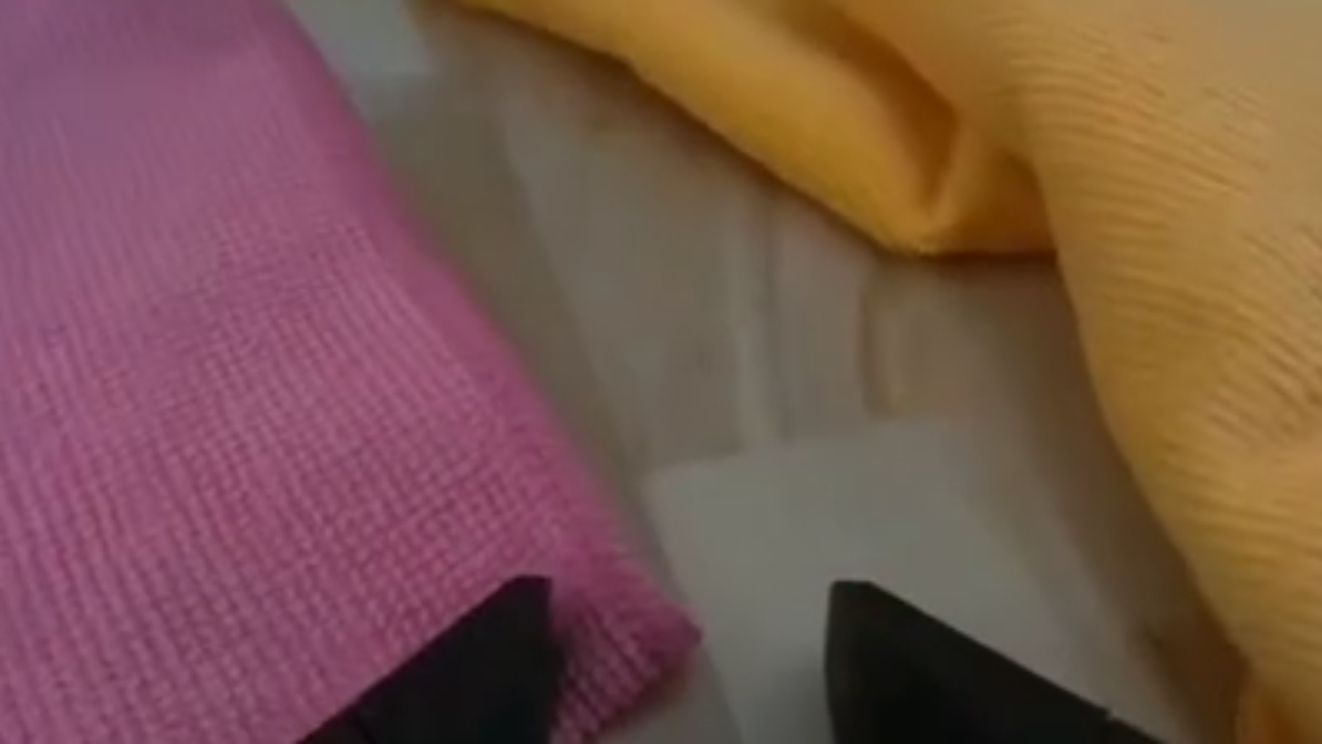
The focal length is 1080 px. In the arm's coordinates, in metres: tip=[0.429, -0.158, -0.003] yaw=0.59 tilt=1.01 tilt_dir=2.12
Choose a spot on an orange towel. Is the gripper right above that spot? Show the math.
Orange towel: pixel (1200, 283)
Spot straight below the gripper: (709, 645)
Error right in the image ~ 0.044 m
Error up in the image ~ 0.025 m
Image right, in the arm's axes = (cos(yaw), sin(yaw)) = (cos(0.59), sin(0.59)) = (0.831, 0.556)
Image up, in the arm's axes = (-sin(yaw), cos(yaw)) = (-0.556, 0.831)
Move = error right * image right + error up * image up = 0.044 * (0.831, 0.556) + 0.025 * (-0.556, 0.831) = (0.023, 0.045) m
New position = tip + move = (0.429, -0.158) + (0.023, 0.045) = (0.452, -0.113) m
Distance to move = sqrt(0.023**2 + 0.045**2) = 0.051 m
Lined up (within 0.02 m)? 0.051 >= 0.02, so no
